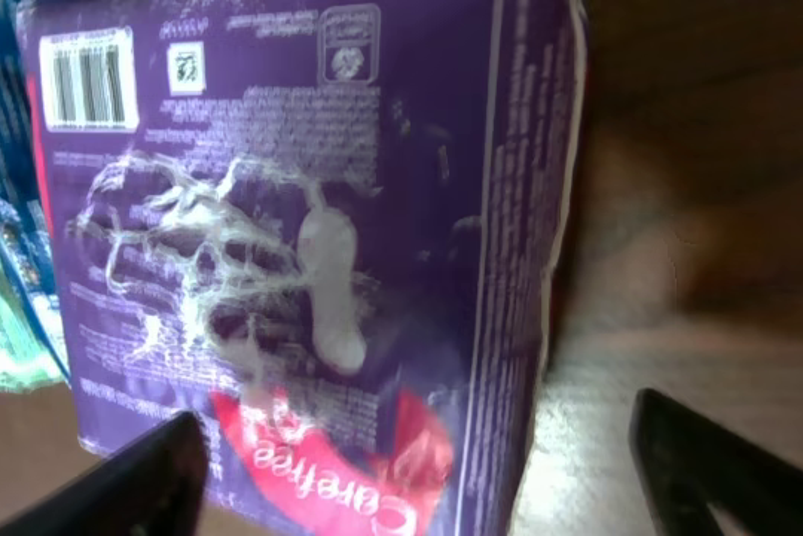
Query: Sideways distance, fingertips to the purple pack (mm)? Roughly is fine. Digits only. Positive means left.
Result: +16
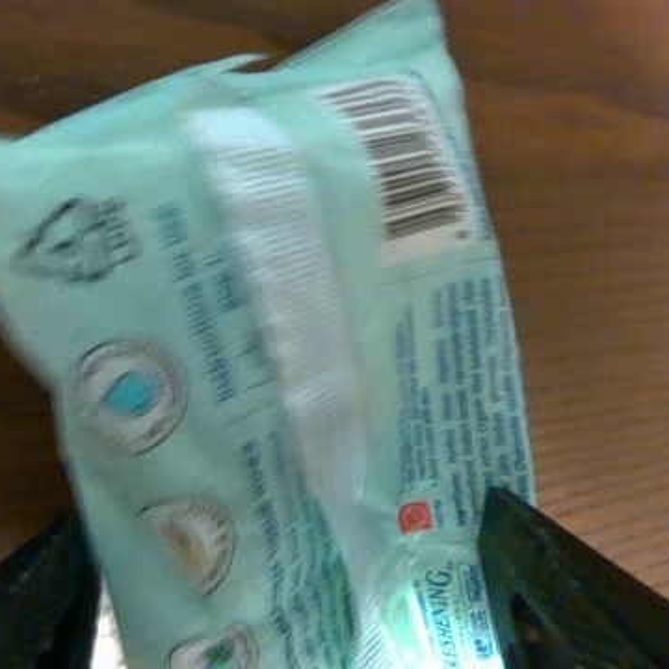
Query: Sideways distance, fingertips to the green packet (mm)? Roughly is fine. Digits only. Positive means left.
Result: +5
